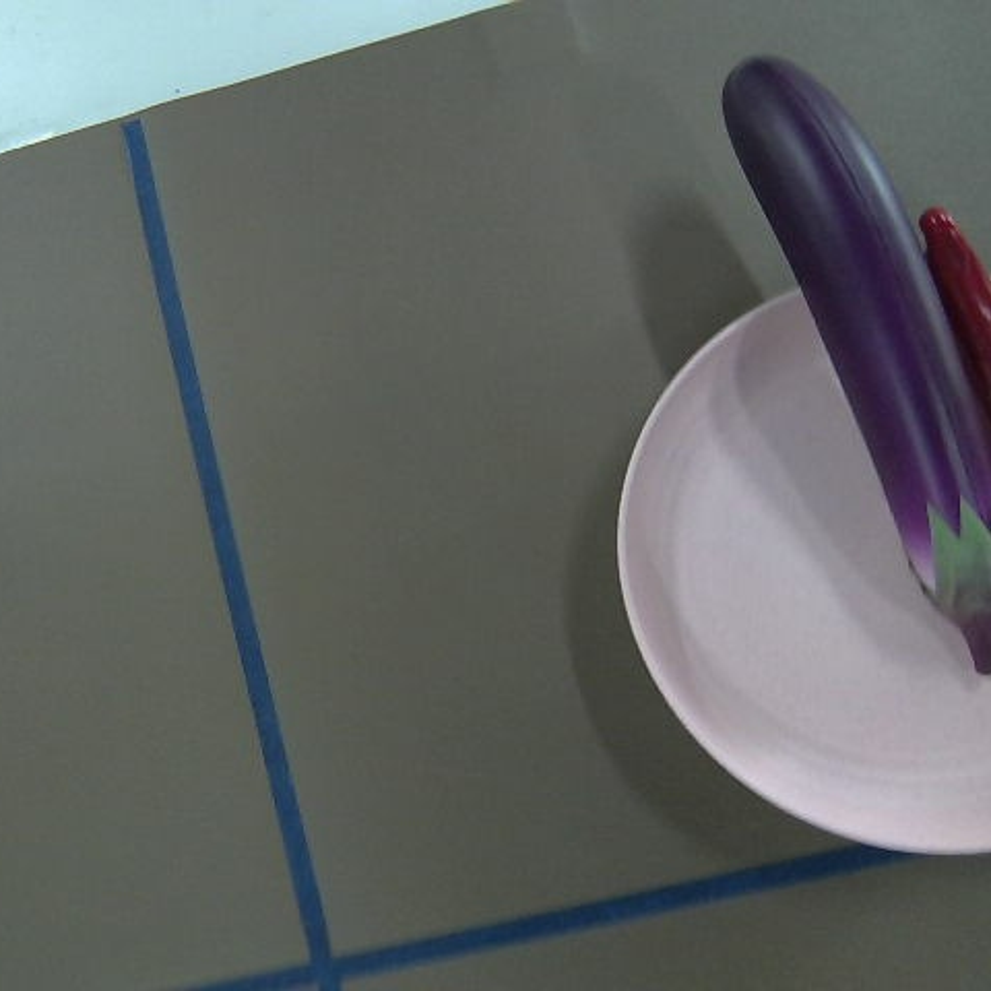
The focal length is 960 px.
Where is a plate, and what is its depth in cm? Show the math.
Position in the image: (793, 641)
Edge pixels: (661, 397), (986, 850)
Size in pixels = √((986 − 661)² + (850 − 397)²) = 558 px
Physical size ≈ 20.3 cm
Distance from the camera = focal length × physical size ÷ size in pixels = 960 × 20.3 ÷ 558 = 34.9 cm
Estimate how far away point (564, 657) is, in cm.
40.5
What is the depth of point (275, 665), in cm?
41.9
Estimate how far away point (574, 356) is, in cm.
41.7
